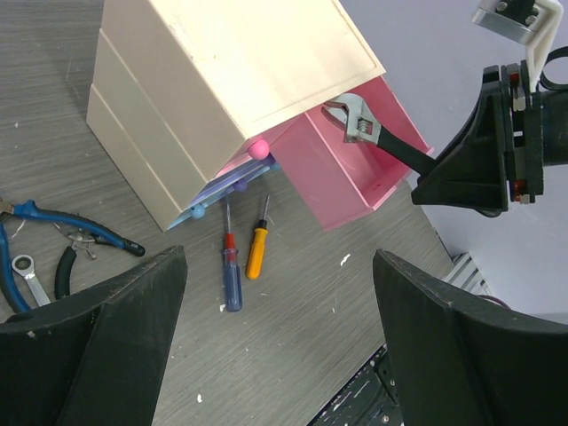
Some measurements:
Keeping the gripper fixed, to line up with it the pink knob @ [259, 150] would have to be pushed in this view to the right.
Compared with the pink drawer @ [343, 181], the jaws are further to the left in the image.
